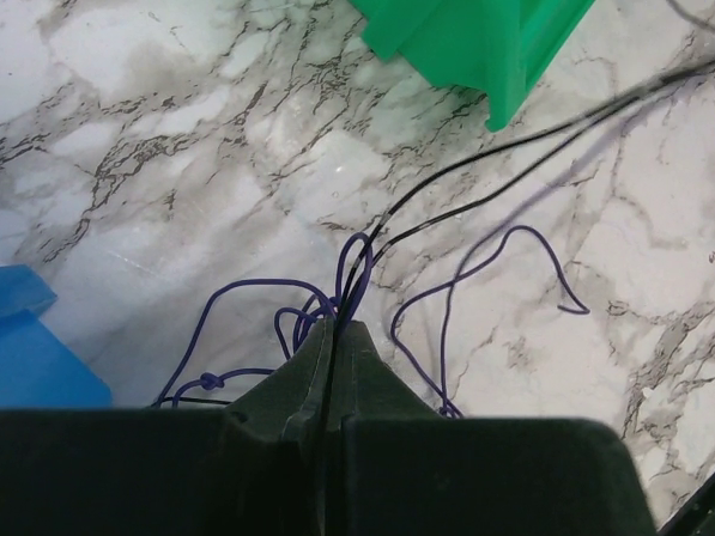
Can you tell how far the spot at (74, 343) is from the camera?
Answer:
6.8 inches
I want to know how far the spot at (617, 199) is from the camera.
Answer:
9.2 inches
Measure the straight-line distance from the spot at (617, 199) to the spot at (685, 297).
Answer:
2.8 inches
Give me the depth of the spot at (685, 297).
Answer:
9.8 inches
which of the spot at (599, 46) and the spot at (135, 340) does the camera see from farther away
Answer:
The spot at (599, 46)
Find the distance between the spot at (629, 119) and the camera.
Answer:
9.2 inches
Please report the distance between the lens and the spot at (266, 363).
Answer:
7.5 inches
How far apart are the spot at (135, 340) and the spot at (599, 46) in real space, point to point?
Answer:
9.7 inches
